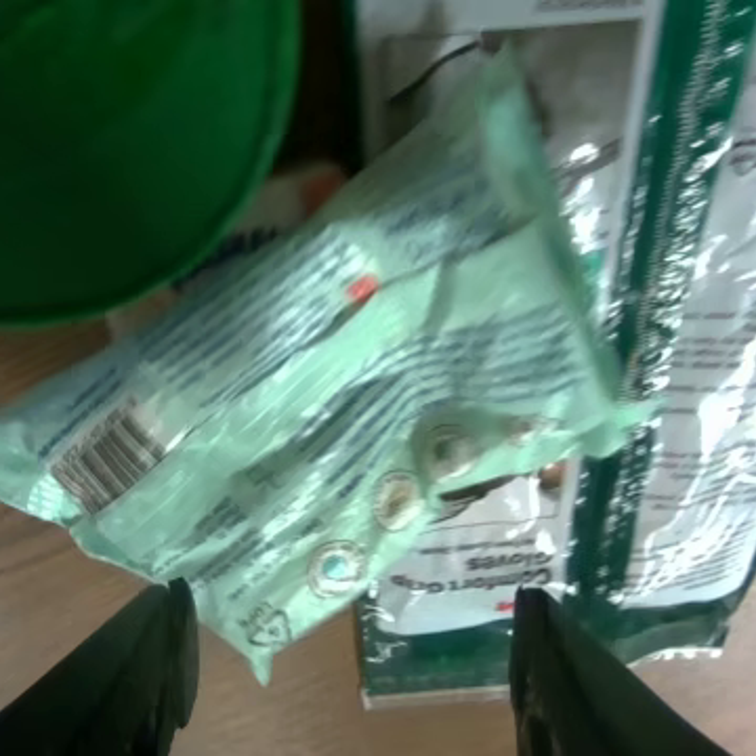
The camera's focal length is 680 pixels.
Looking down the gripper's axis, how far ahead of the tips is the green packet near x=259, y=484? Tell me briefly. Something like 1.6 inches.
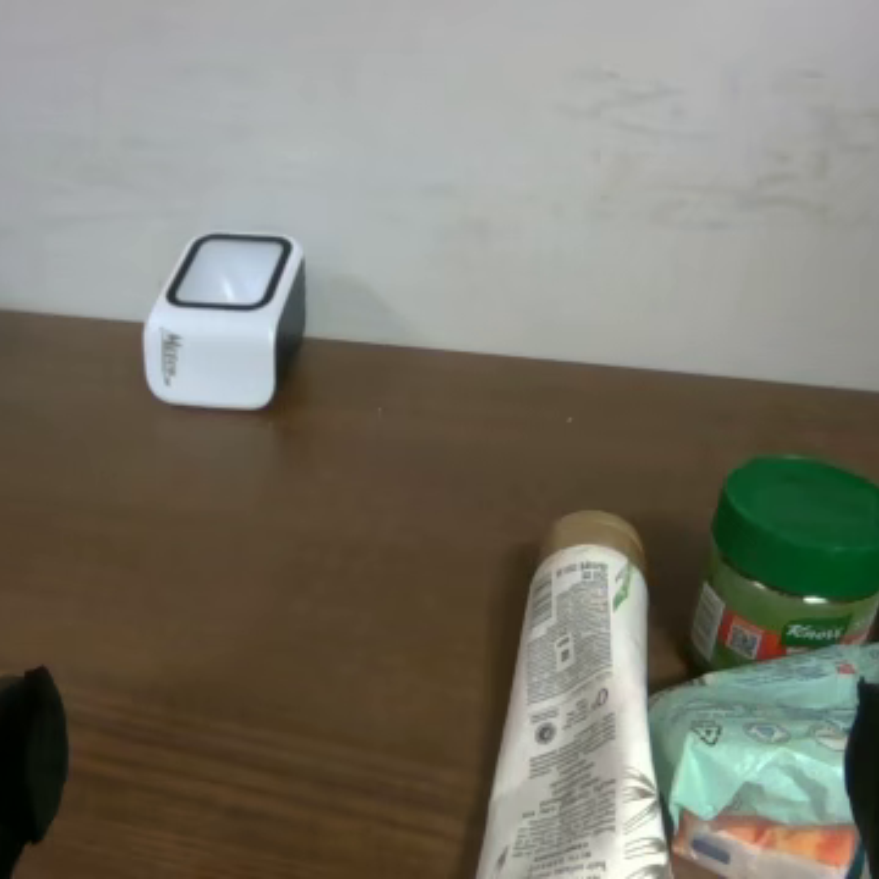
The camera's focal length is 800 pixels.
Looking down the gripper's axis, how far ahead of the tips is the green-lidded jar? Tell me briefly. Something like 7.1 inches.
